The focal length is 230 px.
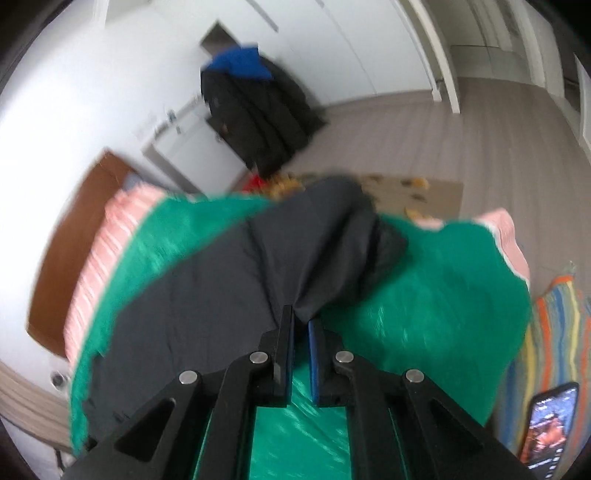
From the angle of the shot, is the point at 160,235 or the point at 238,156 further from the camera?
the point at 238,156

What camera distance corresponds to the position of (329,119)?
162.0cm

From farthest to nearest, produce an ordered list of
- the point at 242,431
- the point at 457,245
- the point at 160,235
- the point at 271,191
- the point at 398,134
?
1. the point at 271,191
2. the point at 398,134
3. the point at 160,235
4. the point at 457,245
5. the point at 242,431

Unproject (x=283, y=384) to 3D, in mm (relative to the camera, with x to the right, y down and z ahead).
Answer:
(-6, 45, 70)

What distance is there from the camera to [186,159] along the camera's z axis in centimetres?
132.8

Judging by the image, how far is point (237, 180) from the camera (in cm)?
163.8

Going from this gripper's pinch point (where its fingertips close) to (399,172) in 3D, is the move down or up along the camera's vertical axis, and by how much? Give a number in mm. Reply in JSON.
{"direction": "up", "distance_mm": 412}

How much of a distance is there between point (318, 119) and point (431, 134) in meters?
0.861

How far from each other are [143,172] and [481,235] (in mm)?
2067

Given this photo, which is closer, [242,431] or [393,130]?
[242,431]

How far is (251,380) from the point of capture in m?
0.068

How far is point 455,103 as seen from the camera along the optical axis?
2.947 feet

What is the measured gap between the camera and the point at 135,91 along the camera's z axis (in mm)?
1159

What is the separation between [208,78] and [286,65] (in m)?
0.706

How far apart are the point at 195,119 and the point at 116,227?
92.3 centimetres

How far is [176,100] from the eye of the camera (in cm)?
144.9

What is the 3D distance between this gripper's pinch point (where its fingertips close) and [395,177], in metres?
1.009

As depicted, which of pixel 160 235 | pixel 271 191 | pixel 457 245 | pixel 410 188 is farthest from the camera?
pixel 271 191

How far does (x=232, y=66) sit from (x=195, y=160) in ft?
2.280

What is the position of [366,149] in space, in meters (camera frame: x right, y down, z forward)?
(0.379, -0.586, 1.163)

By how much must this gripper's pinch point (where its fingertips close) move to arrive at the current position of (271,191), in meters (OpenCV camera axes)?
(-0.178, -0.424, 1.265)

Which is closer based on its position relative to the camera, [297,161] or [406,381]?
[406,381]

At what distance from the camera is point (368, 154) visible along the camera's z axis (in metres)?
1.127

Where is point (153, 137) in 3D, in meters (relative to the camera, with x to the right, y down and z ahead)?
(-1.224, -0.965, 1.436)

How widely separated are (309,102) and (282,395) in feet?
6.640

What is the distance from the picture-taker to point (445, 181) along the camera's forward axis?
792 mm

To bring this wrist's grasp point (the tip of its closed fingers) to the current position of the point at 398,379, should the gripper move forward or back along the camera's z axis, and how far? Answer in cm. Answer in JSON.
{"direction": "back", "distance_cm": 6.1}
